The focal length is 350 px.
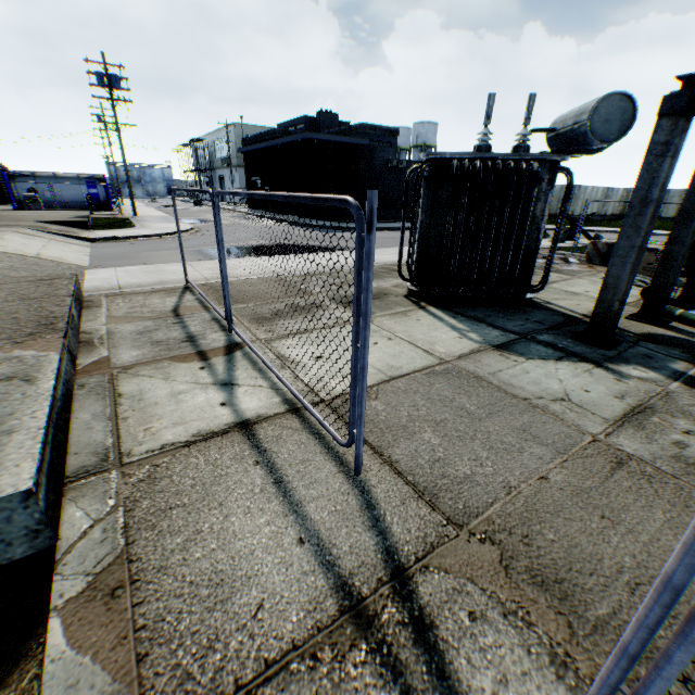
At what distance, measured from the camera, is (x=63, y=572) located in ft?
7.09

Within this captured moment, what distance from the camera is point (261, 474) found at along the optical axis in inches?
116

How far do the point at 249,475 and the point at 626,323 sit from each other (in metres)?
7.59

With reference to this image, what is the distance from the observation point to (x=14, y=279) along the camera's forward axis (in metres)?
6.60

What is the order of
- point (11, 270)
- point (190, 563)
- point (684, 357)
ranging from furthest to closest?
point (11, 270) → point (684, 357) → point (190, 563)

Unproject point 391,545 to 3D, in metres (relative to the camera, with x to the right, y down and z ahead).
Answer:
(0.30, 1.36, 2.39)

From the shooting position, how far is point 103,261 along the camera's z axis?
38.9ft

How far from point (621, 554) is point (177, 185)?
8926 cm

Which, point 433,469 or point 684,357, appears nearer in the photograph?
point 433,469

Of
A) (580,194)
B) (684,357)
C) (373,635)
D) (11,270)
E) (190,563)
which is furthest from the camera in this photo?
(580,194)

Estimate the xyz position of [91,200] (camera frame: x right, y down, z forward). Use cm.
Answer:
(-2088, -1202, 2838)

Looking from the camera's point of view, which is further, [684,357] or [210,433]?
[684,357]

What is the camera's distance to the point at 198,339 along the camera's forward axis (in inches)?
217

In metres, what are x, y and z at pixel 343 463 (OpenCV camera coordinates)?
(-0.03, 1.03, 3.10)

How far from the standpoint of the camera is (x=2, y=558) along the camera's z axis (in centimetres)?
218

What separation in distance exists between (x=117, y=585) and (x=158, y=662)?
56cm

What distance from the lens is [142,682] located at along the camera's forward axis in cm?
170

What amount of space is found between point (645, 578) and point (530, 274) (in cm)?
663

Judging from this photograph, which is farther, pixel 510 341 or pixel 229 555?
pixel 510 341

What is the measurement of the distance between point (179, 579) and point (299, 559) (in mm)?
732

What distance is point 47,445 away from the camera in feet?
8.47

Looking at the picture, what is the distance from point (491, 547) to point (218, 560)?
183 centimetres

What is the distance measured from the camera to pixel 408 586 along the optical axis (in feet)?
7.03
